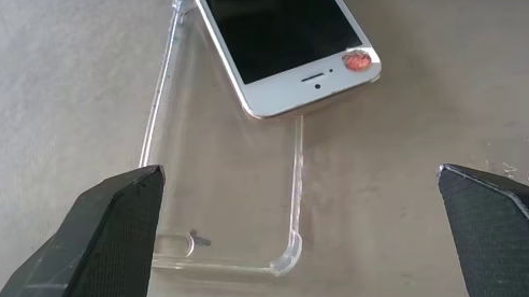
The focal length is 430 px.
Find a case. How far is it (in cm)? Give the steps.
Pixel: (232, 165)
Edge pixels: (147, 132), (303, 134)
Apparent span = sqrt((303 - 147)^2 + (134 - 132)^2) = 156 px
Real span ≈ 6.2 cm
Depth = focal length * real span / apparent span = 430 * 6.2 / 156 = 17.1 cm
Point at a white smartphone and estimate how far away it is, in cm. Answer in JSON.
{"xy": [291, 45], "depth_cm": 16.6}
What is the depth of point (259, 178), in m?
0.157
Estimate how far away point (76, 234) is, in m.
0.067
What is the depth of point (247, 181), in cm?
15.7
